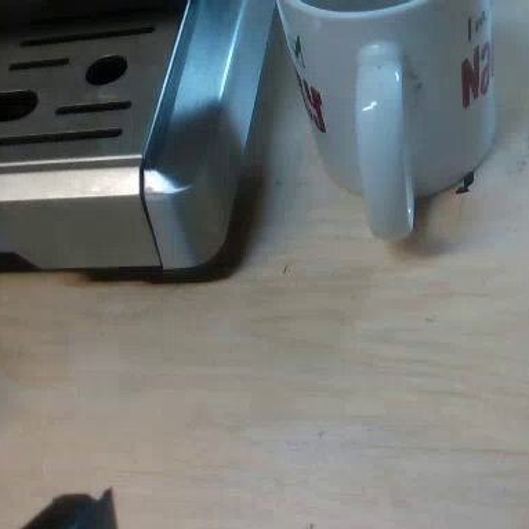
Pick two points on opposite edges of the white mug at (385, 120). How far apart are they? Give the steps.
Actual span ≈ 8.0 cm
Opposite edges: (310, 120), (496, 120)
Span in the image = 496 - 310 = 186 px
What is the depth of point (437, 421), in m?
0.309
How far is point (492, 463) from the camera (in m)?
0.296
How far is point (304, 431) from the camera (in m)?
0.318
